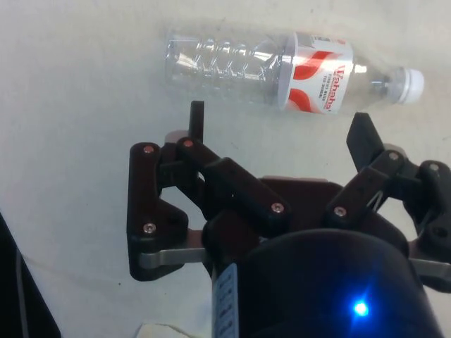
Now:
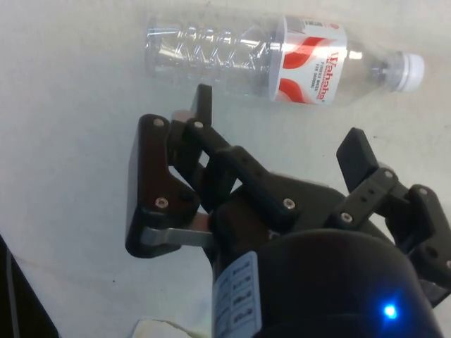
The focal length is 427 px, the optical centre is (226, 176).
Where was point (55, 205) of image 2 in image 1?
[68, 207]
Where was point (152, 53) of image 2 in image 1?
[171, 63]
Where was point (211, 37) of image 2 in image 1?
[228, 49]
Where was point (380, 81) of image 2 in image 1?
[383, 93]
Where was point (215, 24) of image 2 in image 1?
[231, 37]
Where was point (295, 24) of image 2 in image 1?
[305, 39]
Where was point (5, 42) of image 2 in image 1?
[31, 49]
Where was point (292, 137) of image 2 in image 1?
[298, 146]
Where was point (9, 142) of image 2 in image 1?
[29, 144]
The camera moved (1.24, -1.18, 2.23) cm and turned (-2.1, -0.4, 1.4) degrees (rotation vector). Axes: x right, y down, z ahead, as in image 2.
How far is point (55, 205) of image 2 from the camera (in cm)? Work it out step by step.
In image 1: (68, 207)
Lens distortion: small
Without the rotation = (68, 207) rotated by (2.1, 0.4, -1.4) degrees = (72, 195)
Disparity in x = 72 - 55 = 17 px
Pixels from centre = 72 - 226 = -154 px
Depth = (focal length * move right - pixels from centre * move ahead) / disparity = (427 * 1.24 - (-154) * 2.23) / 17 = (529.48 - (-343.42)) / 17 = 872.9 / 17 = 51.3 cm
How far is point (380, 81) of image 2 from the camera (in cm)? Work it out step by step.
In image 1: (383, 93)
Lens distortion: small
Without the rotation = (383, 93) rotated by (2.1, 0.4, -1.4) degrees = (385, 72)
Disparity in y = 72 - 81 = -9 px, too small to triangulate
Depth by eye ≈ 37.8 cm
